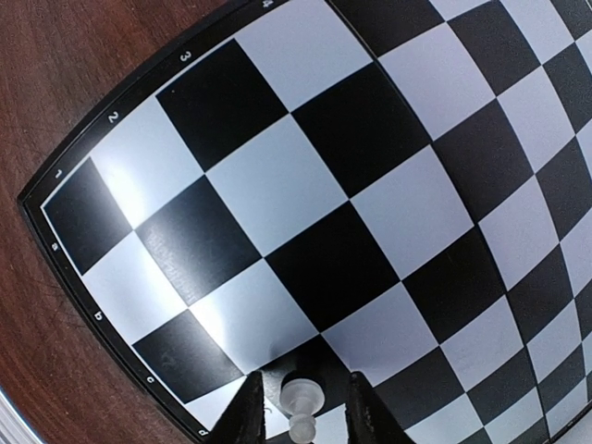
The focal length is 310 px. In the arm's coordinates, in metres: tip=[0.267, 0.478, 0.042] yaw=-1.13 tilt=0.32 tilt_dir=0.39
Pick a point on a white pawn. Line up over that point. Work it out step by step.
White pawn: at (301, 397)
Spot straight below the gripper: (305, 377)
Gap right in the image ≈ -0.002 m
Gap up in the image ≈ -0.006 m
Image right, in the arm's axes = (cos(yaw), sin(yaw)) = (cos(-1.13), sin(-1.13)) = (0.427, -0.904)
Image up, in the arm's axes = (-sin(yaw), cos(yaw)) = (0.904, 0.427)
Move = gap right × image right + gap up × image up = -0.002 × (0.427, -0.904) + (-0.006) × (0.904, 0.427) = (-0.006, -0.001) m
Target = tip + move = (0.267, 0.478) + (-0.006, -0.001) = (0.261, 0.477) m
Distance to move = √((-0.006)² + (-0.001)²) = 0.006 m
Lined up before moving (within 0.02 m)? 0.006 < 0.02, so yes
